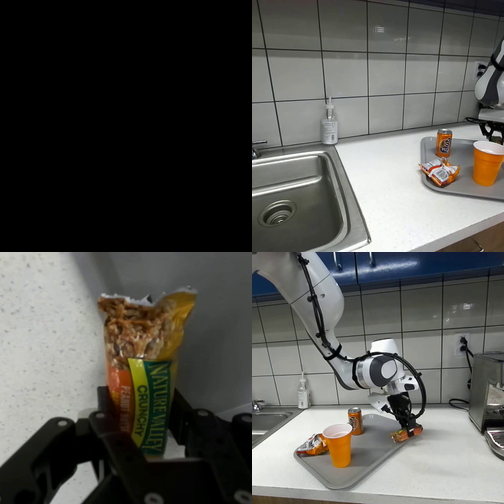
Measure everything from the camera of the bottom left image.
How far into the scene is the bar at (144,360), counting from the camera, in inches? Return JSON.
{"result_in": 5.2}

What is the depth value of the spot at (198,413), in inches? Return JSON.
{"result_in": 5.1}

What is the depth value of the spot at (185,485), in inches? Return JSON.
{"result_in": 3.4}

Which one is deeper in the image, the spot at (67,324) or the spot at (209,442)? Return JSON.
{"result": "spot at (67,324)"}

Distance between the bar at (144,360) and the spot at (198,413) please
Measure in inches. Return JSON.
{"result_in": 1.4}

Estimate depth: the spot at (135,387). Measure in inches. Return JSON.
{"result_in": 5.5}

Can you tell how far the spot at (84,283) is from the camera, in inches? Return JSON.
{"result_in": 6.5}

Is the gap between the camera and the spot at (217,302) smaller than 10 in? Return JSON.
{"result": true}

